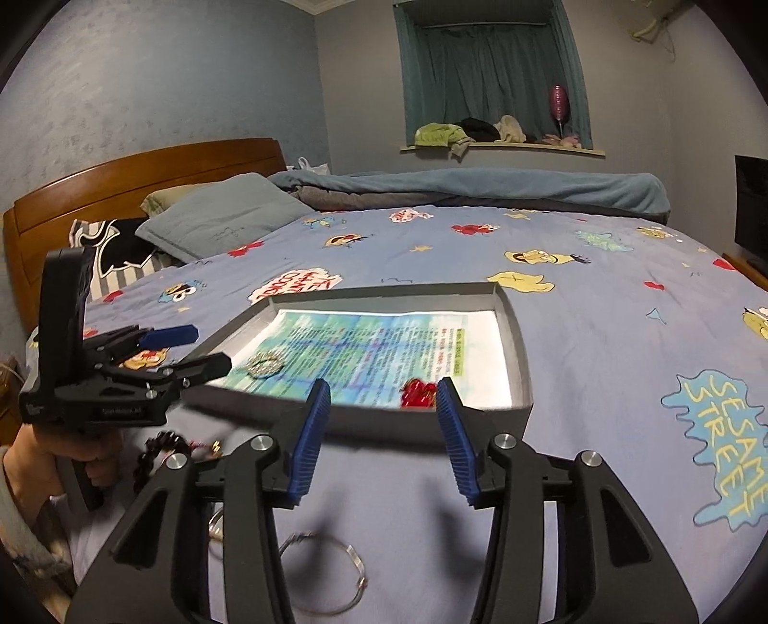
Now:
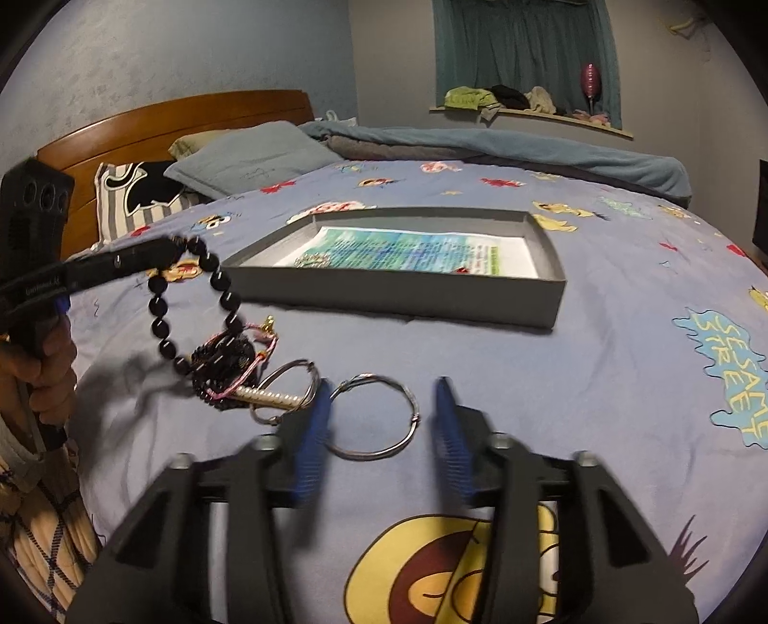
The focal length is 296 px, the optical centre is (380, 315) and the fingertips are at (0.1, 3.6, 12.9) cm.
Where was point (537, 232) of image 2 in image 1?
[507, 310]
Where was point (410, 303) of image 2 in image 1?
[355, 431]
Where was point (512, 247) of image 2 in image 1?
[480, 328]
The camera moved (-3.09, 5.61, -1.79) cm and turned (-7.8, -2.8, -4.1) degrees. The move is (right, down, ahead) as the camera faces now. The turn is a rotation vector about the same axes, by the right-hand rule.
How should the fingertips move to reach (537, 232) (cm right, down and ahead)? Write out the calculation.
Same point in image 1: (507, 310)
Lens distortion: too large to triangulate
Depth by eye ≈ 25.7 cm
Right of the camera ≈ 15.7 cm
Down from the camera ≈ -8.3 cm
From the fingertips = (right, down, depth) - fingertips = (15.7, -8.3, 25.7) - (0.1, 3.6, 12.9) = (15.6, -11.9, 12.8) cm
Would closing now pinch that exact spot? no
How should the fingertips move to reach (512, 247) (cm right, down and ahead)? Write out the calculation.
Same point in image 1: (480, 328)
Lens distortion: too large to triangulate
Depth by eye ≈ 29.5 cm
Right of the camera ≈ 14.4 cm
Down from the camera ≈ -7.3 cm
From the fingertips = (right, down, depth) - fingertips = (14.4, -7.3, 29.5) - (0.1, 3.6, 12.9) = (14.3, -10.9, 16.6) cm
Would closing now pinch that exact spot? no
